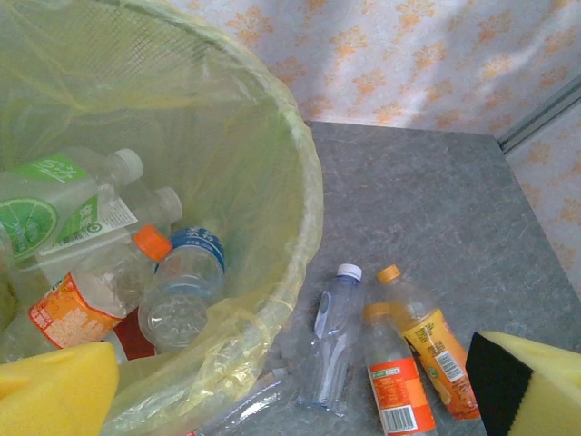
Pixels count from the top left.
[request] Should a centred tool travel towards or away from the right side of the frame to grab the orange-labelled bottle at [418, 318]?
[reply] towards
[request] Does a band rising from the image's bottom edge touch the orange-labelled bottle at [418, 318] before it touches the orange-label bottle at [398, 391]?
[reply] no
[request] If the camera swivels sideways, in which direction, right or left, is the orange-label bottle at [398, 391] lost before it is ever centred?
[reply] left
